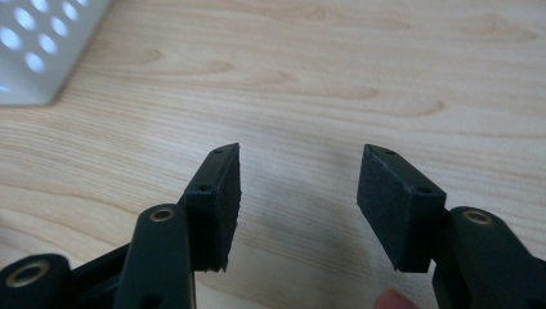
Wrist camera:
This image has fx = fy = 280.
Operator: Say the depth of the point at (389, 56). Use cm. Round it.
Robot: Approximately 16 cm
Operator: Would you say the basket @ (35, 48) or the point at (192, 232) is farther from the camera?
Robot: The basket @ (35, 48)
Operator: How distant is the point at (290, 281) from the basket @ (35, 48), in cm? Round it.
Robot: Approximately 18 cm
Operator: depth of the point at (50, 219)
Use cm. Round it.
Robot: Approximately 13 cm
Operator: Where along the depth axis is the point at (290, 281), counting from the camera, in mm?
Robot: Approximately 109 mm
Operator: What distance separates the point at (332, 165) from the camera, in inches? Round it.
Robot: Approximately 5 in
